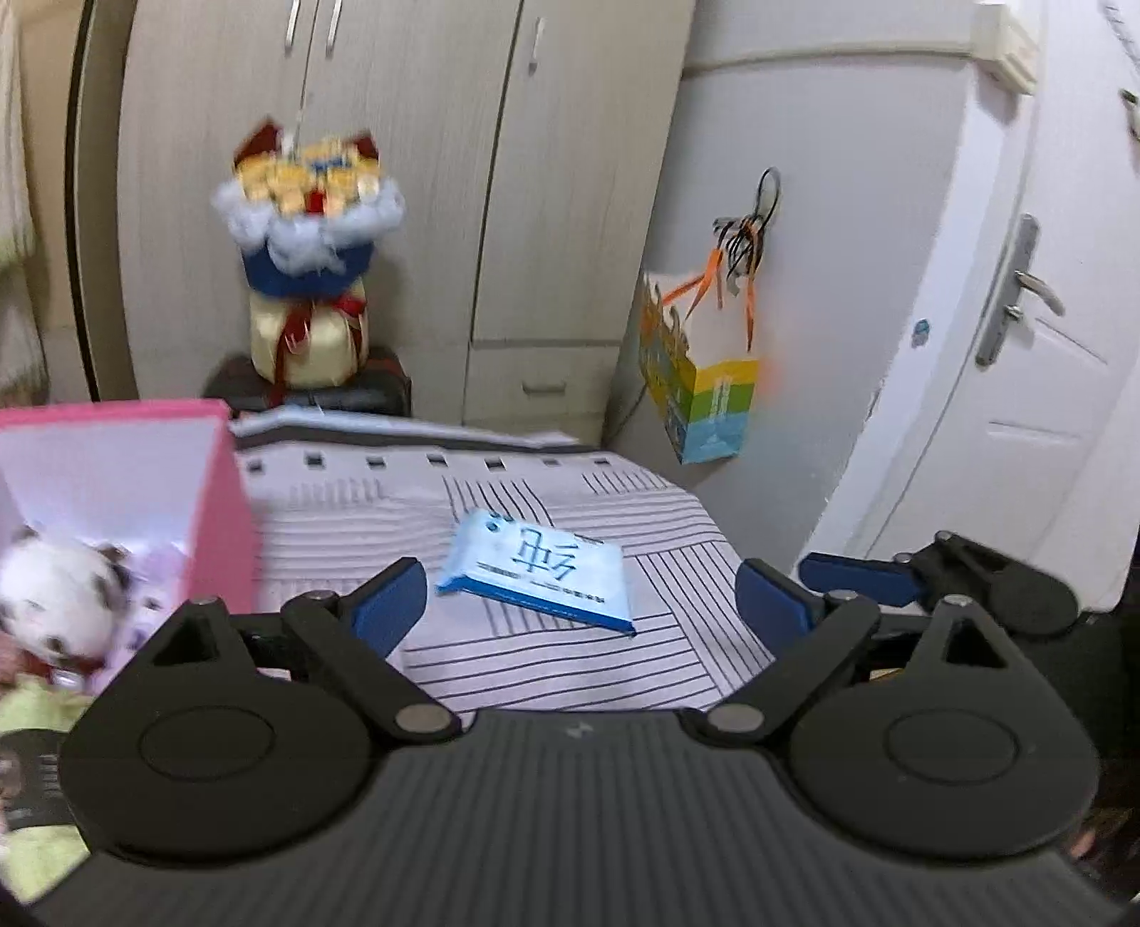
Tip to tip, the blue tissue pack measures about 4.7 inches.
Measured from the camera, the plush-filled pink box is 8.4 inches away.
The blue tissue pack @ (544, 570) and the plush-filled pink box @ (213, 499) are 8.0 inches apart.
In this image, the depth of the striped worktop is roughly 18.1 inches.
